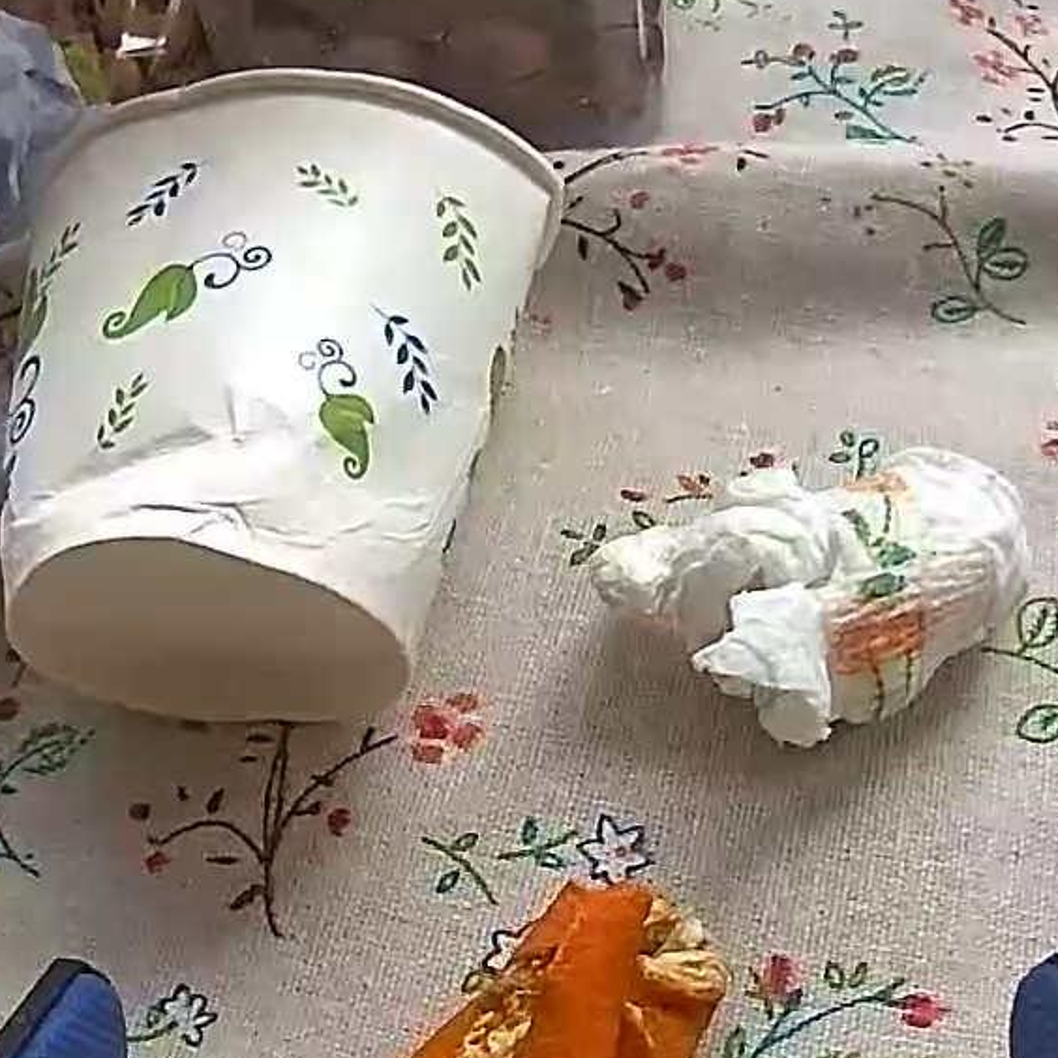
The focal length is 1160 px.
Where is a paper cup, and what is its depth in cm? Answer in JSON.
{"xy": [278, 269], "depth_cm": 13.2}
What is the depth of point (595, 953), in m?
0.114
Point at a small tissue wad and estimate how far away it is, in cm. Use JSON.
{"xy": [820, 599], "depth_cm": 13.5}
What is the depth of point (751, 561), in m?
0.138
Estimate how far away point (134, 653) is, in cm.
13.5
